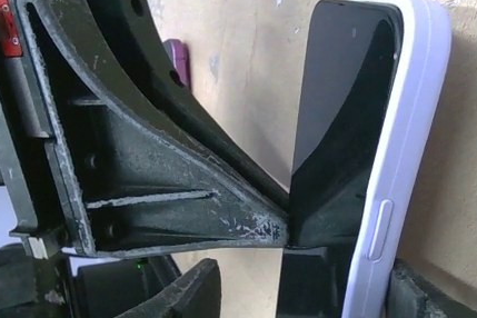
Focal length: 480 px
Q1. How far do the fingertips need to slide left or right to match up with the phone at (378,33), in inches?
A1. right: 0.8

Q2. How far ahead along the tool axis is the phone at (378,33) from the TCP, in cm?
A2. 3.2

